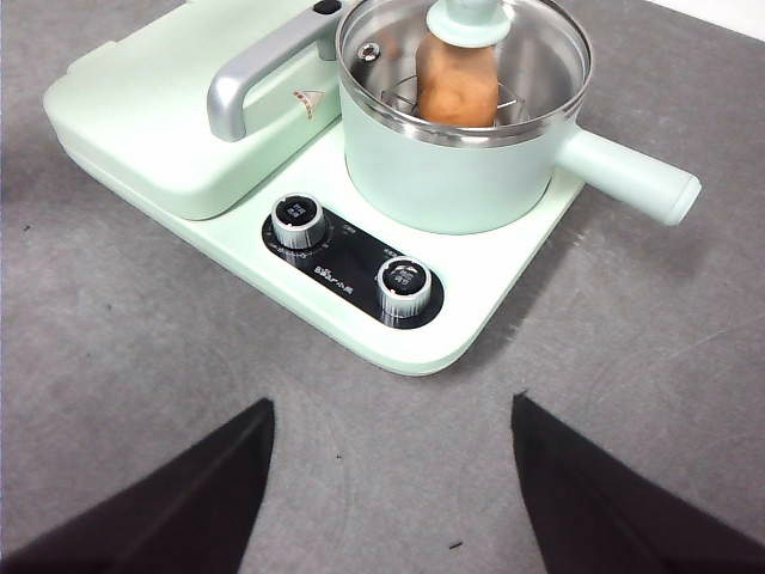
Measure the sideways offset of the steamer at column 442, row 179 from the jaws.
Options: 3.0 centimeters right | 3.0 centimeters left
3.0 centimeters right

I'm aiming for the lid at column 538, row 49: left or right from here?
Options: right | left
right

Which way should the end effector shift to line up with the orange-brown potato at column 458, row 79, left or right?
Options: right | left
right

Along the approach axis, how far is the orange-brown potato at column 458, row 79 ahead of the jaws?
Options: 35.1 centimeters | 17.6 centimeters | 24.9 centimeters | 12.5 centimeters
24.9 centimeters

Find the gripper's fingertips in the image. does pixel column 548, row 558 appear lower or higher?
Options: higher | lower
lower

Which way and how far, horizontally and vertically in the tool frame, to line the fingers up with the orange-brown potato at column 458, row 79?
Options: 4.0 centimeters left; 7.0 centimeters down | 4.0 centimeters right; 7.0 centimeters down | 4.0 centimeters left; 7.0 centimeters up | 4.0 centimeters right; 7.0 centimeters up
4.0 centimeters right; 7.0 centimeters up

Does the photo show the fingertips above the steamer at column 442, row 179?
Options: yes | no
no

